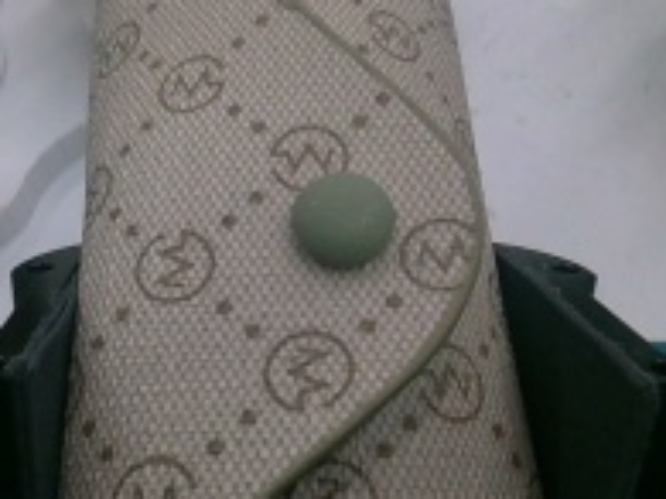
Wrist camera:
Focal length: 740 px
3D dist the spot at pixel <404, 360> to the key pouch at <298, 329>: 11 mm
3D dist the spot at pixel <333, 220> to the spot at pixel <46, 234>: 226 mm
3D dist the spot at pixel <455, 469> to the spot at pixel <524, 131>: 265 mm
